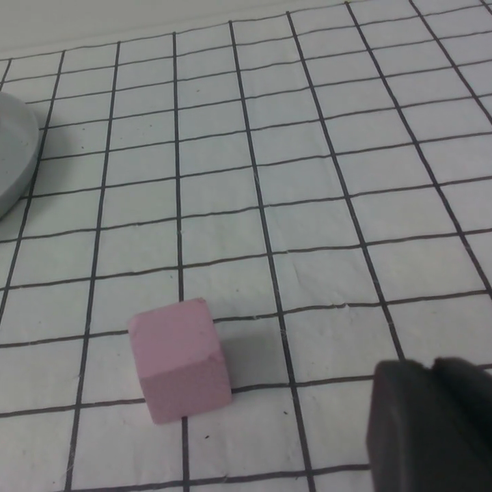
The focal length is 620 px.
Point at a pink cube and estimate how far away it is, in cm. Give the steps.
Position in the image: (172, 333)
Opposite edges: (164, 307), (194, 414)
Apparent size = sqrt((194 - 164)**2 + (414 - 307)**2) = 111 px
Real size ~ 4.7 cm
Depth = focal length * real size / apparent size = 620 * 4.7 / 111 = 26.3 cm
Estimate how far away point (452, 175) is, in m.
0.348
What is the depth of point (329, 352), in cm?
27.8
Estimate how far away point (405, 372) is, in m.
0.102
